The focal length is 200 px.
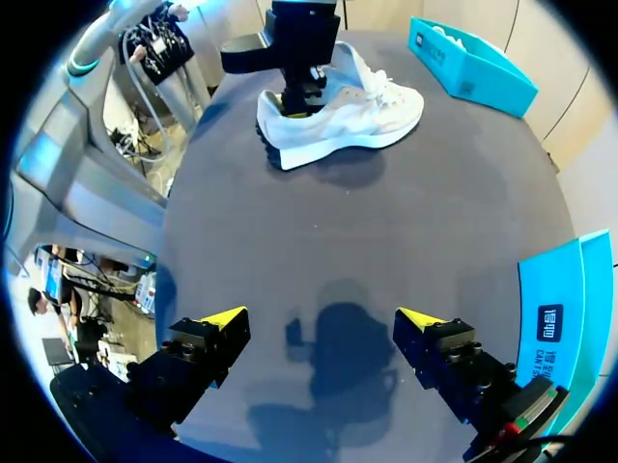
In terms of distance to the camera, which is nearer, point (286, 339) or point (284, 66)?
point (284, 66)

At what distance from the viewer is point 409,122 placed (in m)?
0.27

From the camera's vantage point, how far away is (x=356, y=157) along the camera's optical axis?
0.30m

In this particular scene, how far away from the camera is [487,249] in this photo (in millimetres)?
235

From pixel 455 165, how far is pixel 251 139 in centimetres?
37.6

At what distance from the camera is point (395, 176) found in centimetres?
28.5

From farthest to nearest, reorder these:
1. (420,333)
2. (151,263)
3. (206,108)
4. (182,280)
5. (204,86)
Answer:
1. (204,86)
2. (151,263)
3. (206,108)
4. (182,280)
5. (420,333)

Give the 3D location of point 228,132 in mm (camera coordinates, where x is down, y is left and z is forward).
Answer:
(-224, 201, 360)

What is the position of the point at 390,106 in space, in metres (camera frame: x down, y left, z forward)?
(-0.199, -0.104, 0.250)

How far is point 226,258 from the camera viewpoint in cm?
27.7

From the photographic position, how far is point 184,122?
116.1 centimetres

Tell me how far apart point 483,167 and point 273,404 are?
52.4cm

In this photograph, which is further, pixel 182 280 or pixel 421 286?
pixel 182 280

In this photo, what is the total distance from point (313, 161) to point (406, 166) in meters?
0.15

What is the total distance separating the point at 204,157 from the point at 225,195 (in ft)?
0.43

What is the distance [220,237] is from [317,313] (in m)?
0.18

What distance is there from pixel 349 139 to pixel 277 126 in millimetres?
111

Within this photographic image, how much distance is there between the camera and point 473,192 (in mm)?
263

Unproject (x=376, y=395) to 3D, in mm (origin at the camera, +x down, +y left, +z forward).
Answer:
(209, -71, 200)

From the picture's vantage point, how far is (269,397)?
0.21m

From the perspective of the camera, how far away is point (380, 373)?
210mm

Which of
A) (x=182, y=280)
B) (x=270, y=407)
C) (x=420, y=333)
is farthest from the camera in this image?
(x=182, y=280)

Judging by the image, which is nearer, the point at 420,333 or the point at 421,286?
the point at 420,333
